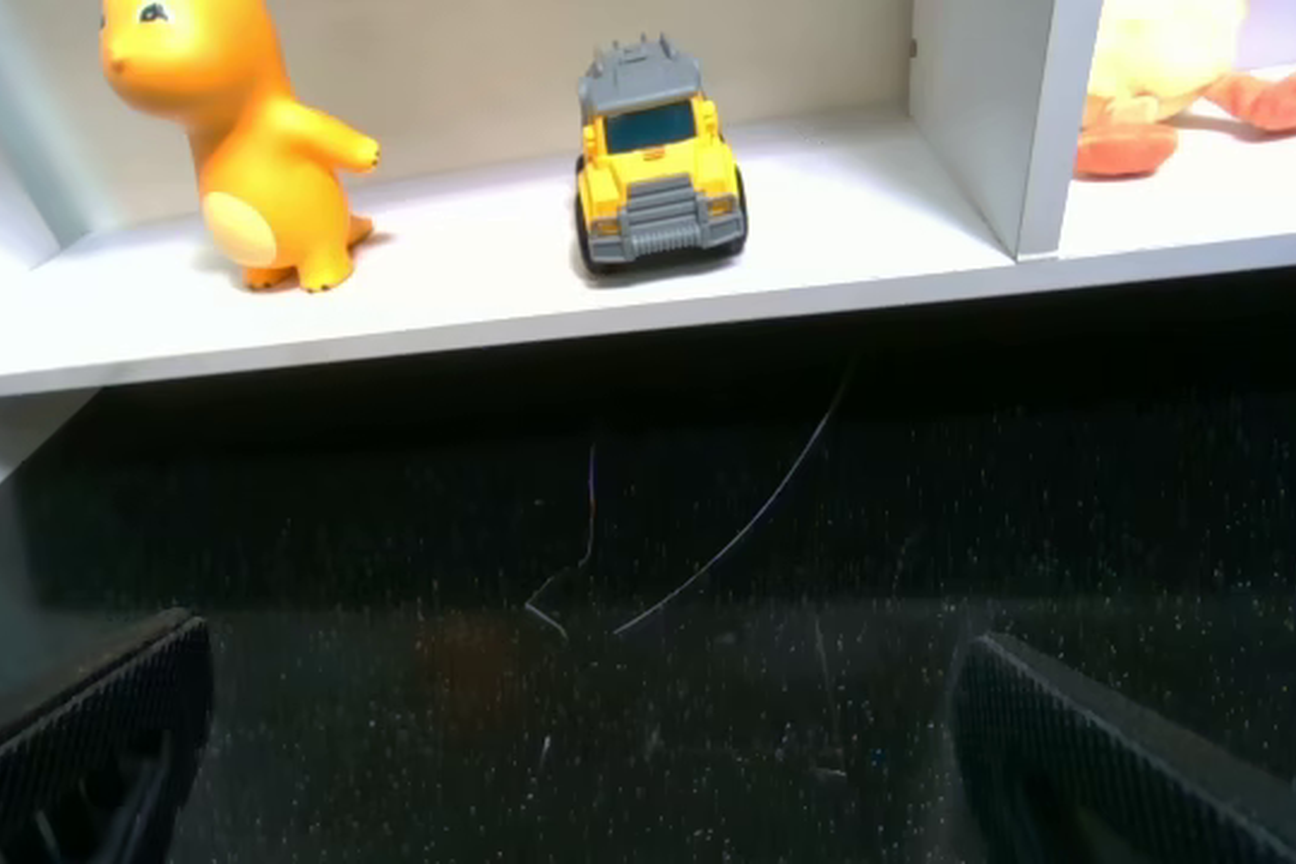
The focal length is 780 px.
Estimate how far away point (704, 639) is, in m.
0.271
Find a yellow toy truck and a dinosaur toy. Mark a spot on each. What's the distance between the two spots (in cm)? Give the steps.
Yellow toy truck: at (658, 176), depth ~ 27.3 cm
Dinosaur toy: at (193, 68), depth ~ 29.2 cm
Offset in the image plane ~ 18.0 cm
Depth offset = 29.2 - 27.3 = 1.9 cm
Total distance = sqrt(offset in the image plane**2 + depth offset**2) = sqrt(18.0**2 + 1.9**2) = 18.1 cm
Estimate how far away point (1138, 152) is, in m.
0.282
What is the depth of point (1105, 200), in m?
0.278
